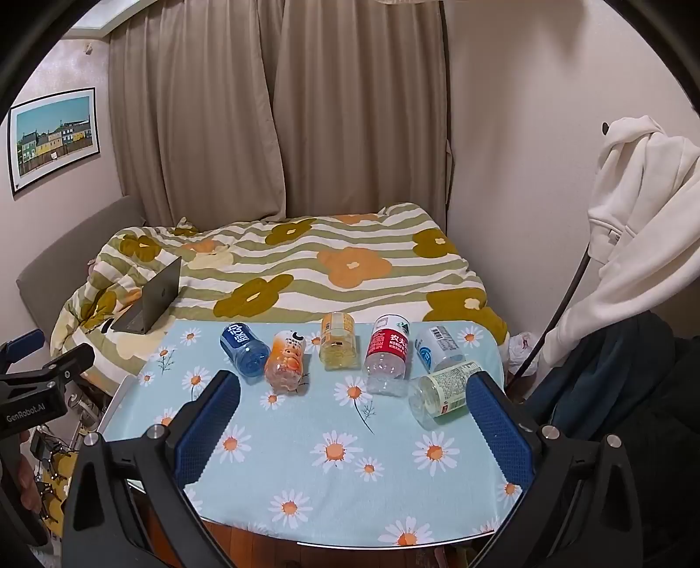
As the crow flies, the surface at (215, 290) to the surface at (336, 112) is 114.2 cm.
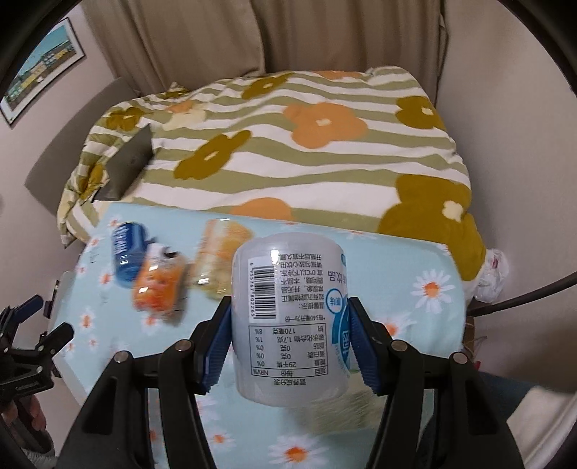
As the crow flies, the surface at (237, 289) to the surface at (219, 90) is 130.4 cm.
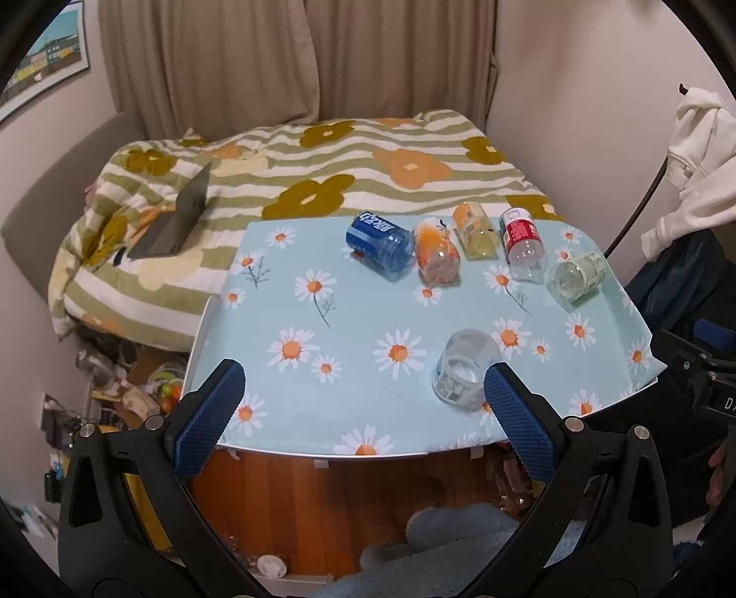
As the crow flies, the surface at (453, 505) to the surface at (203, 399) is 104.3 cm.
